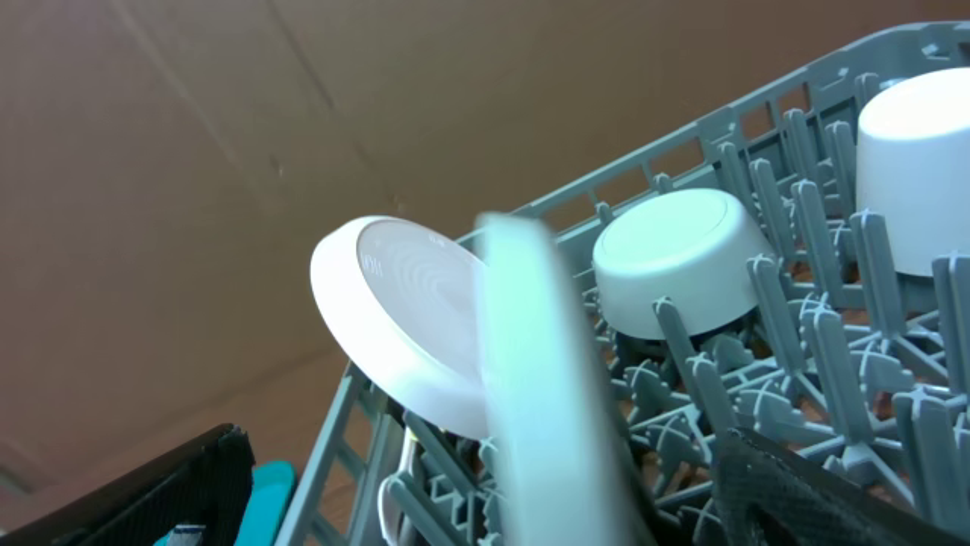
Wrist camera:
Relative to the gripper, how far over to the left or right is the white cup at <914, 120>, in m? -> right: 0.201 m
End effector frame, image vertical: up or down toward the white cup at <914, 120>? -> up
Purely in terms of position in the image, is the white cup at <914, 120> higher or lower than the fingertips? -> higher
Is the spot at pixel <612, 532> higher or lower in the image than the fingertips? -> lower
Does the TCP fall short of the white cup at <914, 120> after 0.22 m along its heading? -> no
